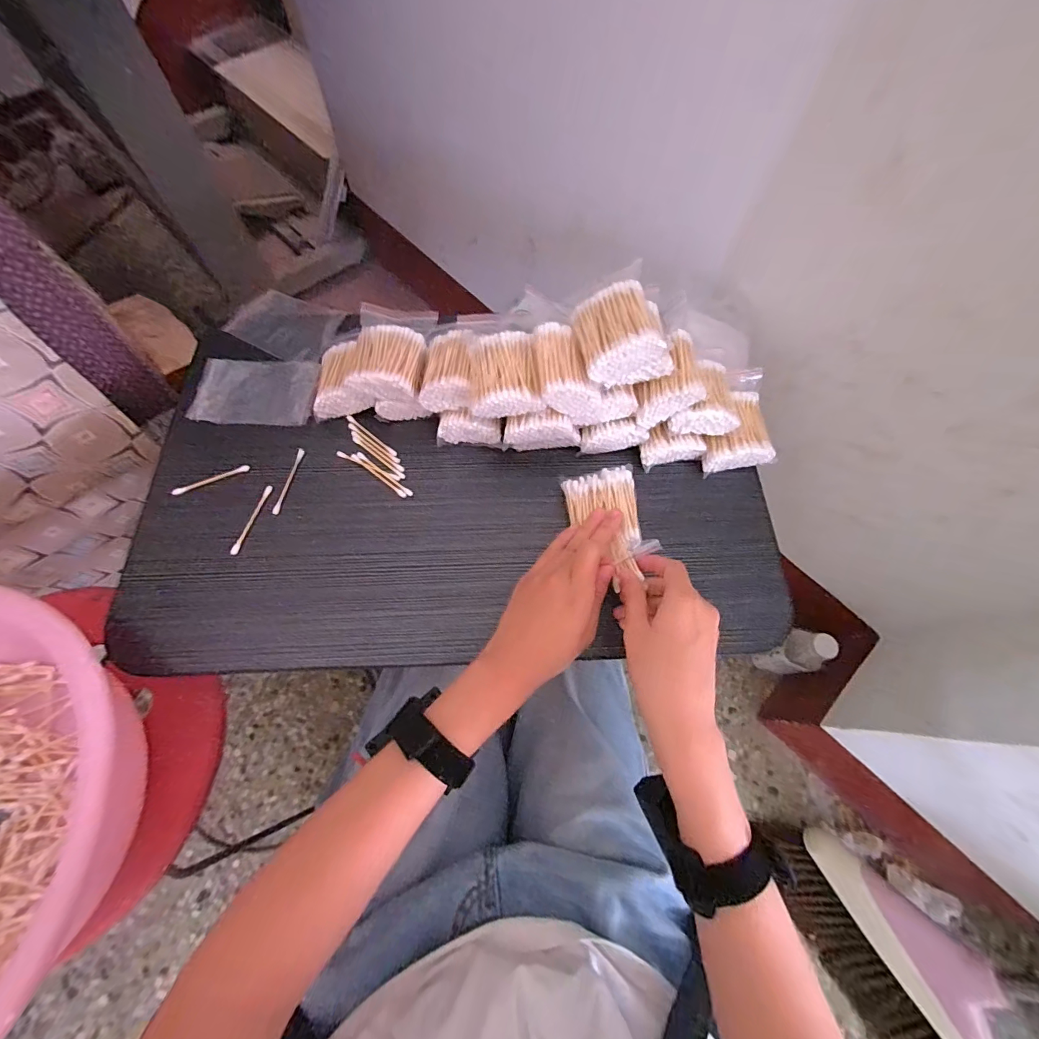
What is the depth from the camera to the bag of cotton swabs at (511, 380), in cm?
38.4
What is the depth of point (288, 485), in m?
0.422
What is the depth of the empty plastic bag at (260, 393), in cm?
45.8
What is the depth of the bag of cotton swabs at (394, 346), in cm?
42.5
